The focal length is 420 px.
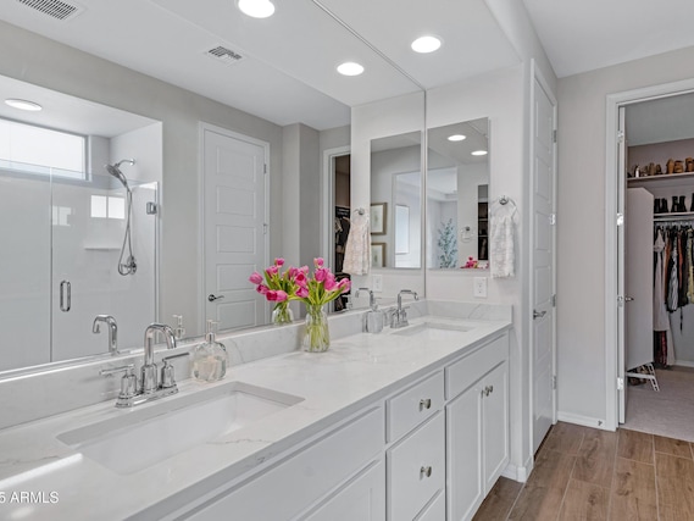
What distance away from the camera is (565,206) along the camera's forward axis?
3133mm

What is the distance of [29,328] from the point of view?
3.34ft

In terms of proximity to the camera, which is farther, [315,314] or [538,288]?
[538,288]

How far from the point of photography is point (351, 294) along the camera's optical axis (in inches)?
85.7

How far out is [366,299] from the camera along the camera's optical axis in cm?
228

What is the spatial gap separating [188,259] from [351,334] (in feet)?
3.19

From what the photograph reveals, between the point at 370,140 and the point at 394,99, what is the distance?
441mm

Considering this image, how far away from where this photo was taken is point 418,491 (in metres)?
1.46

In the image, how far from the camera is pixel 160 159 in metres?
1.28

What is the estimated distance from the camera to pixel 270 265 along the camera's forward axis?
163cm

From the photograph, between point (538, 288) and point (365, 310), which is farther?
point (538, 288)

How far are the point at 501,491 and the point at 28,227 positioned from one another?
2397 mm

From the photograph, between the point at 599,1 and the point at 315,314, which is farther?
the point at 599,1

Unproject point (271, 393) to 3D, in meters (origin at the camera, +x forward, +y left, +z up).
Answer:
(1.21, 0.21, -0.38)

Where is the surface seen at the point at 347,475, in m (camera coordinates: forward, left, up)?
(1.10, 0.00, -0.56)

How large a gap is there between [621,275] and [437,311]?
1.45 meters

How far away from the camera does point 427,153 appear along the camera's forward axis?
2682mm

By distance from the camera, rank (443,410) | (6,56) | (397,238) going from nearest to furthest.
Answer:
(6,56)
(443,410)
(397,238)

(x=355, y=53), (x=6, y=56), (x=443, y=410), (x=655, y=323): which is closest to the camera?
(x=6, y=56)

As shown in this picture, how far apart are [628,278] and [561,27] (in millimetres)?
2389

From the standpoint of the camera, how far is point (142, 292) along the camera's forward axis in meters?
1.24

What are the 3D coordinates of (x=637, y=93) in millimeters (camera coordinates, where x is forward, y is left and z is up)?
(2847, -1996, 1148)

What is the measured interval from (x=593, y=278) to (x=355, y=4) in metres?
2.47
